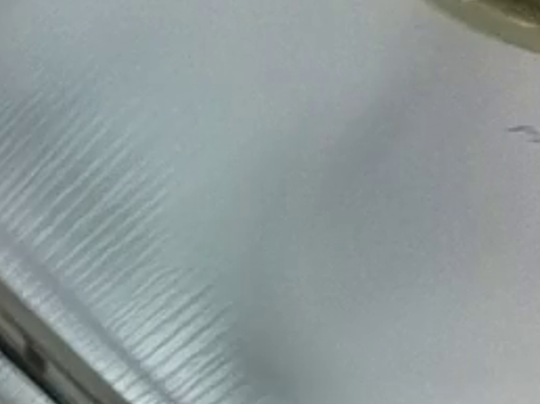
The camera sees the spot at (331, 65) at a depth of 19 centimetres.
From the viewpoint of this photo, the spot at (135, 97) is 20 centimetres away.
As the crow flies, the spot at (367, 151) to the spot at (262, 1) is 5 centimetres.
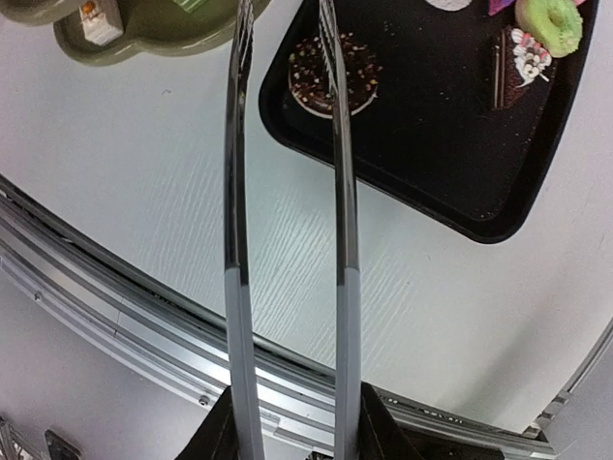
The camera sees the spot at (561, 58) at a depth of 22 centimetres.
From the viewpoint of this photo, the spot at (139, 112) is 27 centimetres away.
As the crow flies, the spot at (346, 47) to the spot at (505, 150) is 16 centimetres.
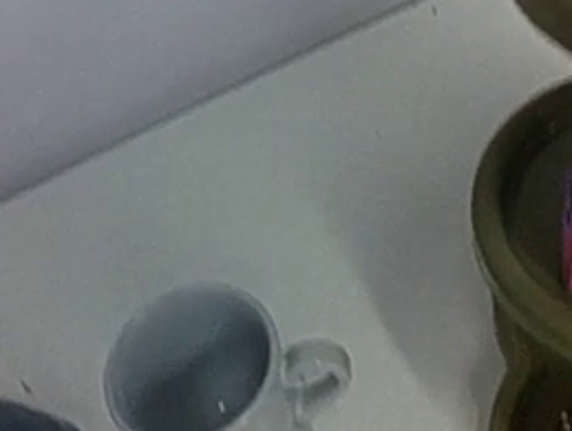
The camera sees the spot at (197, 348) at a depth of 38 centimetres.
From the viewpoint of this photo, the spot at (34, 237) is 58 centimetres away.
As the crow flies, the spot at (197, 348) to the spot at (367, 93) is 26 centimetres.
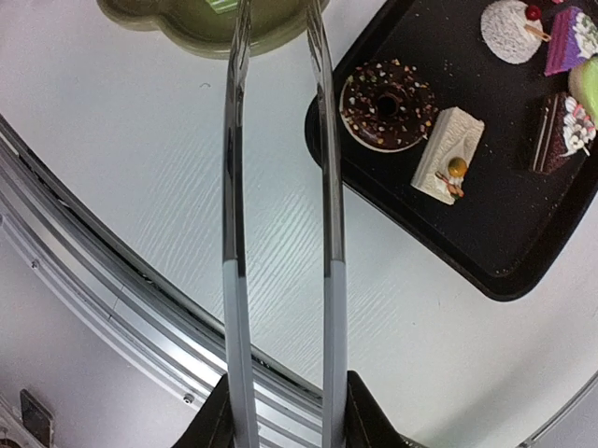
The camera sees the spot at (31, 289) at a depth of 32 centimetres.
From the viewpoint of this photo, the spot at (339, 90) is 22 centimetres away.
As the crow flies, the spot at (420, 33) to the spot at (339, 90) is 9 centimetres.
